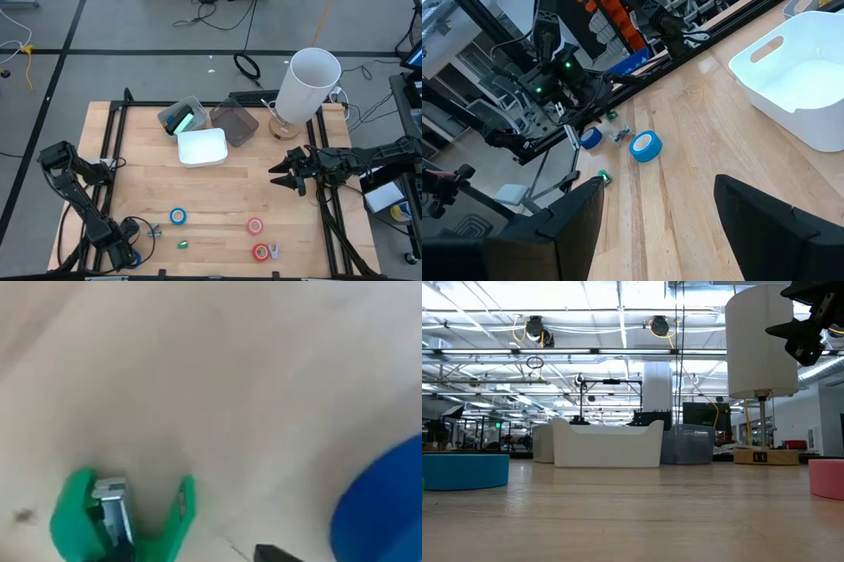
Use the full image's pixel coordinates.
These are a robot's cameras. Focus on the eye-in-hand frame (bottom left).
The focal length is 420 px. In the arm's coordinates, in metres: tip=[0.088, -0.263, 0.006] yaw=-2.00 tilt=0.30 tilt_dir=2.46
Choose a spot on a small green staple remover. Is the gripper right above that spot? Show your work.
Small green staple remover: pixel (120, 526)
Where the gripper would land: (189, 543)
Offset right in the picture ≈ -0.019 m
Offset up in the picture ≈ 0.007 m
Picture right, in the arm's axes = (cos(yaw), sin(yaw)) = (cos(-2.00), sin(-2.00)) = (-0.416, -0.909)
Picture up, in the arm's axes = (-sin(yaw), cos(yaw)) = (0.909, -0.416)
Move = offset right × picture right + offset up × picture up = -0.019 × (-0.416, -0.909) + 0.007 × (0.909, -0.416) = (0.014, 0.014) m
Goal = tip + move = (0.088, -0.263) + (0.014, 0.014) = (0.102, -0.249) m
Distance to move = √(0.014² + 0.014²) = 0.01980 m
Lined up (within 0.02 m)? 0.01980 < 0.02, so yes
